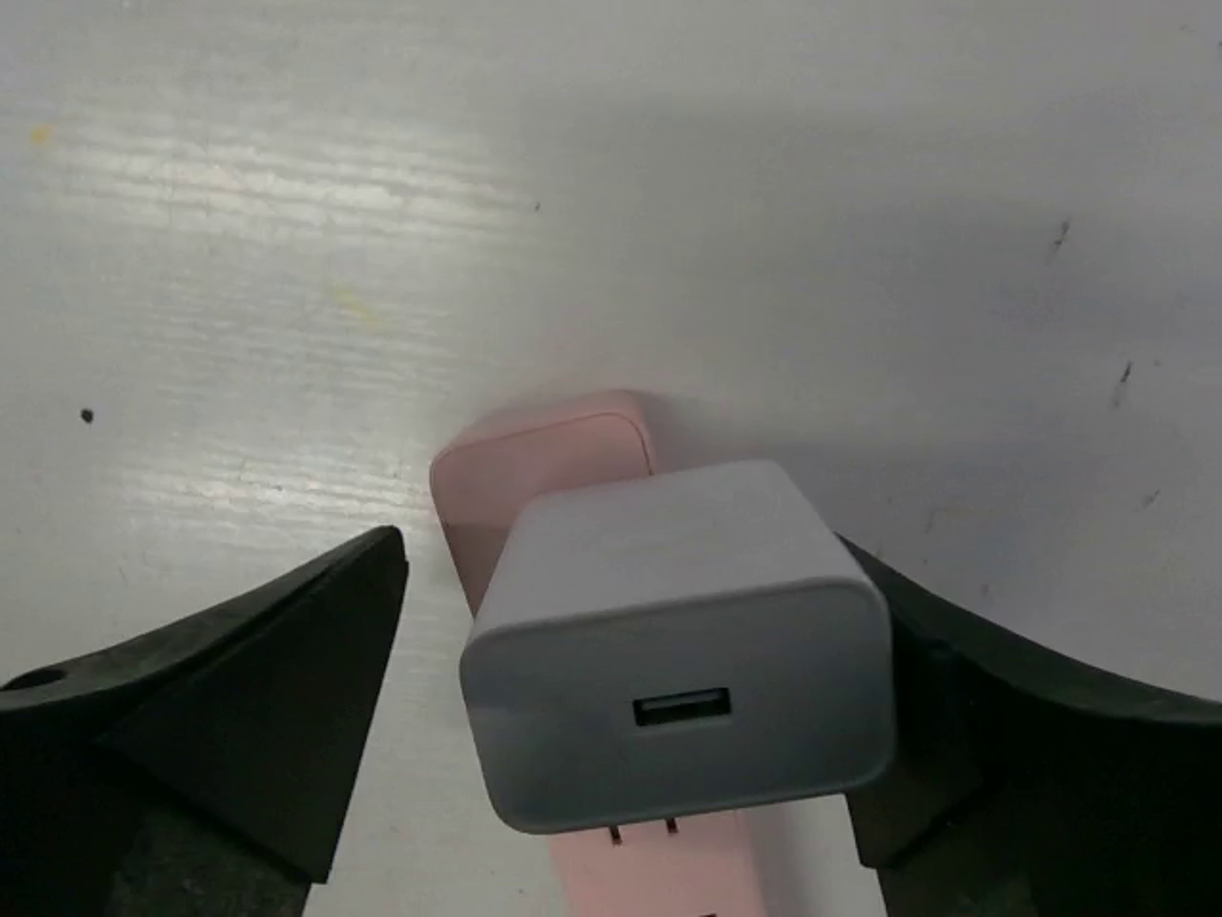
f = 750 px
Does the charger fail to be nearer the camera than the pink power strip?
no
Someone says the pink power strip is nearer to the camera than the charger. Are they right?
no
